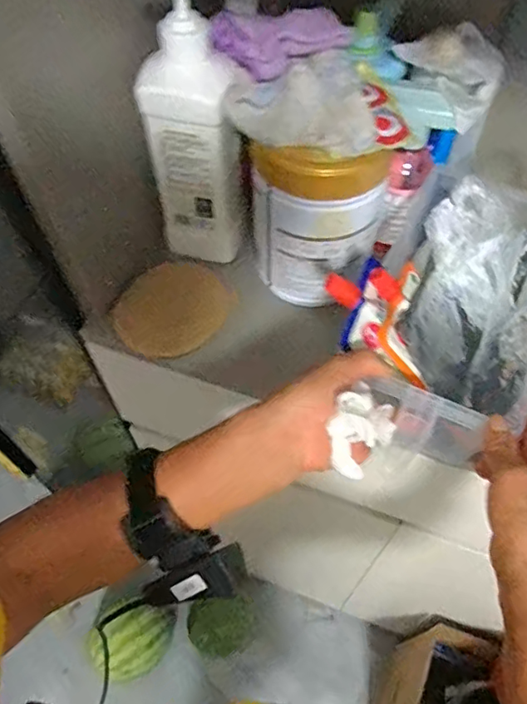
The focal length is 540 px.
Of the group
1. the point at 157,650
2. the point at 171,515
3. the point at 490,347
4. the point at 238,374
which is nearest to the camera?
the point at 171,515

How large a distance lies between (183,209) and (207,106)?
0.123 meters

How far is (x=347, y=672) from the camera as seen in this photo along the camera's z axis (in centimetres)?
120.4

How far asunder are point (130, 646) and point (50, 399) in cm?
74.1

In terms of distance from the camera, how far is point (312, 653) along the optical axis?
1.219m

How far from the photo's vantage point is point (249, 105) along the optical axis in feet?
1.571

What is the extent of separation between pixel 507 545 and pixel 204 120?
0.416 metres

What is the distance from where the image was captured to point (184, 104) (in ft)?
1.564

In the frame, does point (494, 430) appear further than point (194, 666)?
No

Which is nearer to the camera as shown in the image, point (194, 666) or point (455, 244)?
point (455, 244)

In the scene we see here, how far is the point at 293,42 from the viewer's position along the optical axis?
18.07 inches

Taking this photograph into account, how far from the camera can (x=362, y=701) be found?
3.876 feet

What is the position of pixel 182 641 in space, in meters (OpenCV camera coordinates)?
(-0.177, 0.639, 1.188)

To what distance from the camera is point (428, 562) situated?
117.3 centimetres

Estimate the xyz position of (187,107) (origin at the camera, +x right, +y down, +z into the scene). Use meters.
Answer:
(-0.066, -0.213, 0.479)

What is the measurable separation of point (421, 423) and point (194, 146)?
1.064ft

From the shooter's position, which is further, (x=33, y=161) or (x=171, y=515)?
(x=33, y=161)

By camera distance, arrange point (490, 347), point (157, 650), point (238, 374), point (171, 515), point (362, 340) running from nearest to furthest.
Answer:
point (171, 515), point (362, 340), point (490, 347), point (238, 374), point (157, 650)

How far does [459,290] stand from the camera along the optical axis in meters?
0.529

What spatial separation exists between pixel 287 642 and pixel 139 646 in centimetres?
32.8

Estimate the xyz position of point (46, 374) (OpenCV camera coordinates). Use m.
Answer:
(-0.260, 0.027, 0.659)

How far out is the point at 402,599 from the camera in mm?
1196

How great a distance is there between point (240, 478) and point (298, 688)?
1085 mm
